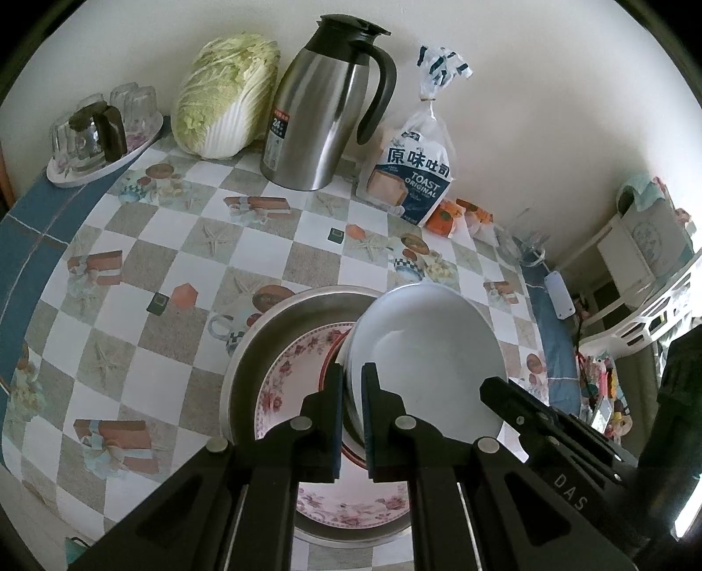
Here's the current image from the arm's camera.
- farther object (the steel thermos at (324,105) | the metal basin at (281,325)): the steel thermos
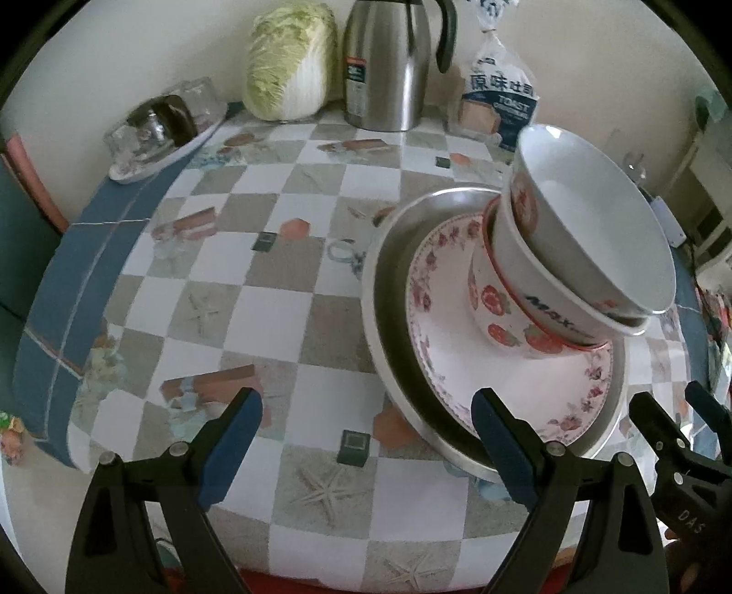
- farther object (the spot at (278,228) | the spot at (597,405)): the spot at (278,228)
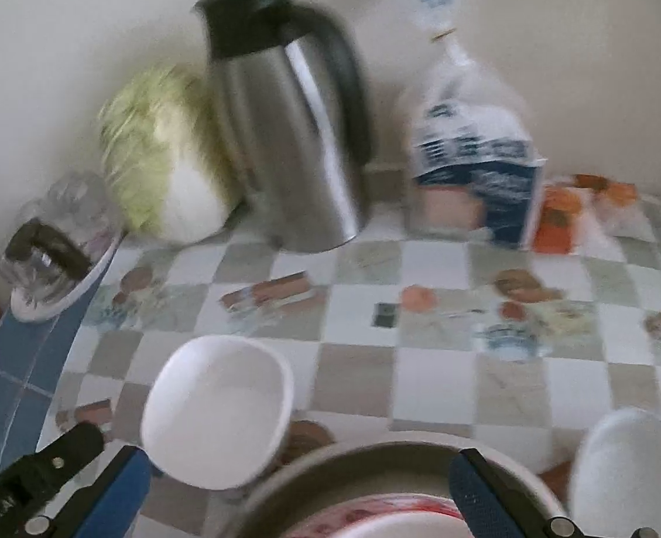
- farther object (the metal basin at (348,458) | the spot at (93,354)): the spot at (93,354)
